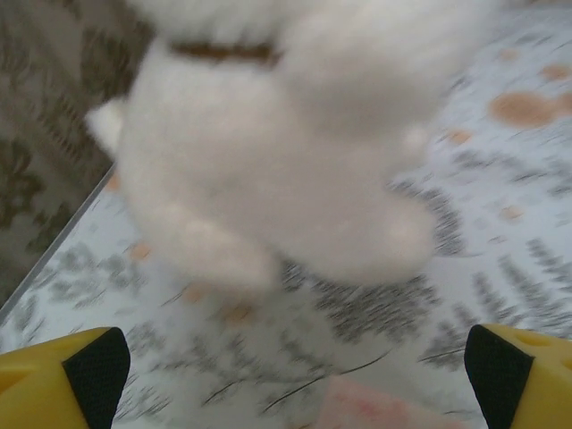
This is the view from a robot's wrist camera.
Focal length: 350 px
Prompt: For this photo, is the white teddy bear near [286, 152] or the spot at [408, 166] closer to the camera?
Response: The white teddy bear near [286, 152]

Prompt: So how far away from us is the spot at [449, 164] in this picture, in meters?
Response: 0.220 meters

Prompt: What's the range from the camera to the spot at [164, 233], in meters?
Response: 0.151 meters

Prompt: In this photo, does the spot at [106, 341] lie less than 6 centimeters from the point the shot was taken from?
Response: No

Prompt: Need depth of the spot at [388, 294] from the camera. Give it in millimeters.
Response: 174 millimeters

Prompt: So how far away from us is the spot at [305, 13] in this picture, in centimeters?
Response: 6.9 centimeters

